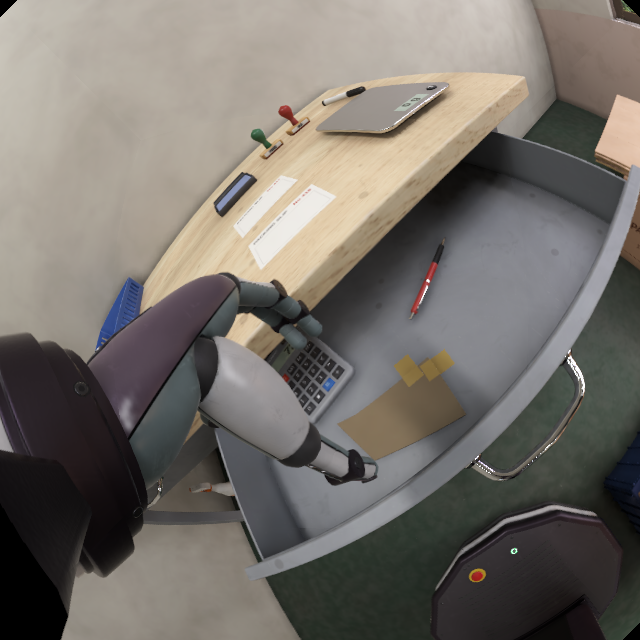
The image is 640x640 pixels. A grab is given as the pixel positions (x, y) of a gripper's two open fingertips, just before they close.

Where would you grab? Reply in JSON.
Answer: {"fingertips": [[421, 273], [441, 277]]}

